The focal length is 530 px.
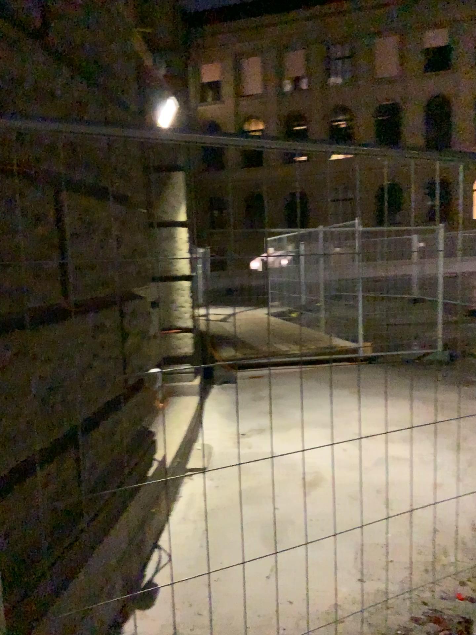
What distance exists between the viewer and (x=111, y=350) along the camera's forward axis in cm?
252

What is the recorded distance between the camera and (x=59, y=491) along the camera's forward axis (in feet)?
5.80

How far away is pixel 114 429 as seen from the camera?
2.43 meters

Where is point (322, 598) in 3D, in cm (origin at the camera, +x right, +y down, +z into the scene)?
(40, 136, 250)

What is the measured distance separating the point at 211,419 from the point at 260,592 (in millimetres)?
1929

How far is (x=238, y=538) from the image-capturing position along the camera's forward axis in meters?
2.96

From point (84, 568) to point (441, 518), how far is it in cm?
202

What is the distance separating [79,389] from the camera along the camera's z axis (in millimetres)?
2125

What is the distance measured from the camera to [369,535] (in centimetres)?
298

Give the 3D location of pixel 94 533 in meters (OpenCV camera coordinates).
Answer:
(-0.56, 0.87, 2.07)

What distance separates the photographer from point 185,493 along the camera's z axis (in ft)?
11.2

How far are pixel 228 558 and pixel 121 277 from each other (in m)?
1.57

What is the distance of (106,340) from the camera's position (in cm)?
246

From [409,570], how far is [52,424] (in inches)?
76.9

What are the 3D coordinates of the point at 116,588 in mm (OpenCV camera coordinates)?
(-493, 1134, 2164)

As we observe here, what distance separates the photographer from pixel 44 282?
195 cm
